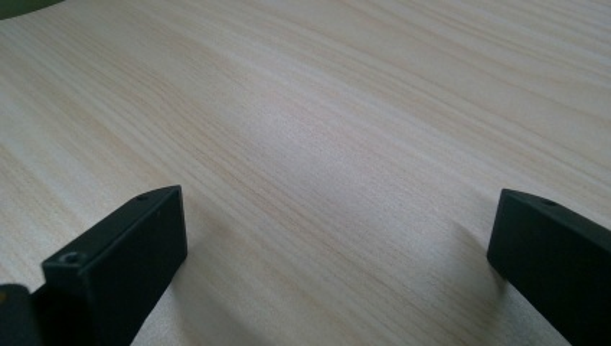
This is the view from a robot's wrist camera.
What is the distance between the camera and the table at (324, 130), in mm?
118
Checking: how far is pixel (356, 296) from my camera right now, in mm?
92
How far into the scene is pixel (67, 113), counting from the camera, in mm?
122
Distance of pixel (146, 163) from the lens, in mm?
112
which one is more distant pixel (572, 130) or pixel (111, 32)
pixel (111, 32)
How far does the camera sit from pixel (469, 224), in mm?
101
